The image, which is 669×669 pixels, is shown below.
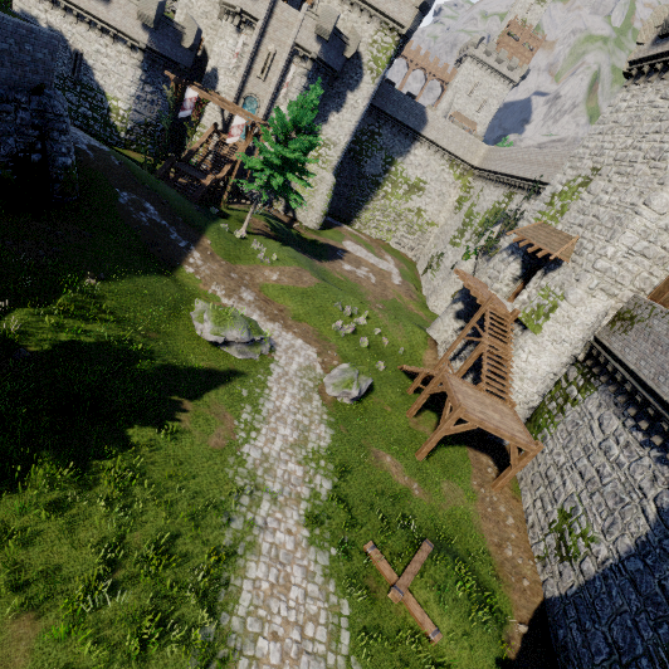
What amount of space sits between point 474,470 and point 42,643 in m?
16.9

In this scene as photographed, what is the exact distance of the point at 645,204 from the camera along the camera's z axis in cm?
1850

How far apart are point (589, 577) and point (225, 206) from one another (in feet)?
99.7

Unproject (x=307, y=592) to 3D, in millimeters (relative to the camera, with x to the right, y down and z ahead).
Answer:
(-758, 6831, 10659)

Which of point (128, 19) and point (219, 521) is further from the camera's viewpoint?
point (128, 19)

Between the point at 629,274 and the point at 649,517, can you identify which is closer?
the point at 649,517

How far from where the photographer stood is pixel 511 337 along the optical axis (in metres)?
22.2

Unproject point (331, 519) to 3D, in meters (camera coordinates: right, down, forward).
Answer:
(-0.16, 5.99, 13.05)

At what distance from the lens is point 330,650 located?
32.1ft

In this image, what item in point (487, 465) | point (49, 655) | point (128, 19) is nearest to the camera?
point (49, 655)

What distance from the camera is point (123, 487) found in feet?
33.8

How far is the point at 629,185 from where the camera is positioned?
20.0 meters

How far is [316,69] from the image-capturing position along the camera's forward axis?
36.0 metres

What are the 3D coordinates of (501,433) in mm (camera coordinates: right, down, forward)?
(6810, 4077, 17108)

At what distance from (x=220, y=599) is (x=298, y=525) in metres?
3.29

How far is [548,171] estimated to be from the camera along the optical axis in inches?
1291

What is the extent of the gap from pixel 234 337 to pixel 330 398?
524 centimetres

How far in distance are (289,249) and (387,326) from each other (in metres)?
10.2

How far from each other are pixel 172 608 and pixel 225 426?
20.1 ft

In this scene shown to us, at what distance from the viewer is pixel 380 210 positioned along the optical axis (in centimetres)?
5158

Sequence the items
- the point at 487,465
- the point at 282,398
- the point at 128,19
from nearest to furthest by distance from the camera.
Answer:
the point at 282,398, the point at 487,465, the point at 128,19

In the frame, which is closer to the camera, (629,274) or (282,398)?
(282,398)

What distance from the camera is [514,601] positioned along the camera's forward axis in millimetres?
14170
